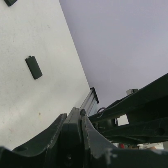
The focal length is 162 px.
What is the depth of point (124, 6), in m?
0.636
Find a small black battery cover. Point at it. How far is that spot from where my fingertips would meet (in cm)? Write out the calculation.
Where the fingertips would meet: at (74, 118), depth: about 14.9 cm
Small black battery cover: at (33, 67), depth: about 41.4 cm
Ahead = object depth - fingertip depth = 41.4 - 14.9 = 26.5 cm
Right of the fingertips: about -11.3 cm
Down from the fingertips: about -10.0 cm
Total distance = sqrt(ahead^2 + right^2 + down^2) = sqrt(26.5^2 + (-11.3)^2 + (-10.0)^2) = 30.5 cm
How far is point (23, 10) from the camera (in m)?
0.432
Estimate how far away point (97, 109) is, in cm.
84.6
